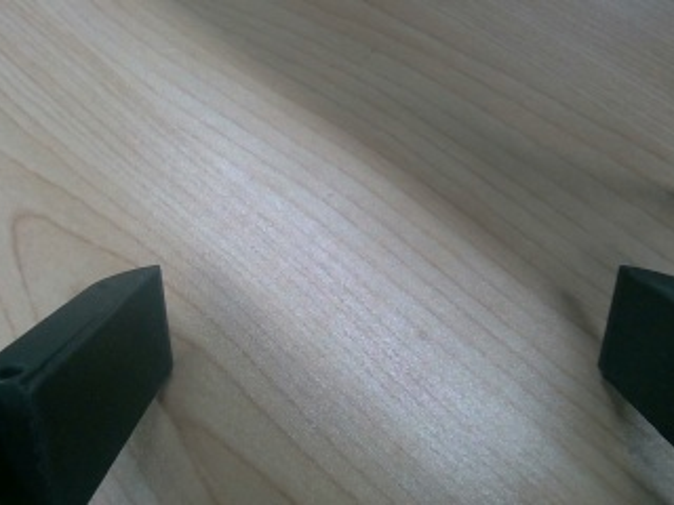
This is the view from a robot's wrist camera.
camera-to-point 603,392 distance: 9.1cm
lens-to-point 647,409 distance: 7.3cm
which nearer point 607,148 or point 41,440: point 41,440
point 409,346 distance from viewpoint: 9.6cm
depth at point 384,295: 10.1cm
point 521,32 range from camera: 13.5cm
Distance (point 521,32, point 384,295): 9.4cm
